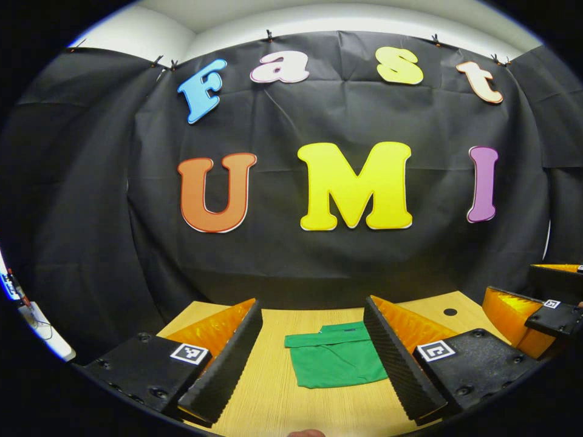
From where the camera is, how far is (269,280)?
592 millimetres

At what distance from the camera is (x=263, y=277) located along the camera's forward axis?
0.595 meters

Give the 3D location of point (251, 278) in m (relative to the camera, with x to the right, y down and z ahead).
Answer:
(-0.135, 0.222, 0.601)

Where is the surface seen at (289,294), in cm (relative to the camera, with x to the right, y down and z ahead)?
(-1.3, 28.1, 59.0)

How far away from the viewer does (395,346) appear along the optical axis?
6.5cm

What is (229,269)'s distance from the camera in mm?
612

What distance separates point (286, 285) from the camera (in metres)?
0.586

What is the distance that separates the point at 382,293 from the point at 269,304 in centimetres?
38.6

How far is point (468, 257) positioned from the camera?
45.9 cm

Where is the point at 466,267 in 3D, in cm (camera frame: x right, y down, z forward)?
(61.4, 20.1, 46.5)

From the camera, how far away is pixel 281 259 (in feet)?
1.910

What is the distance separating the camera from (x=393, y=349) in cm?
6.8

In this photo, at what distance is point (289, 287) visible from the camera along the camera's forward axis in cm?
58.6
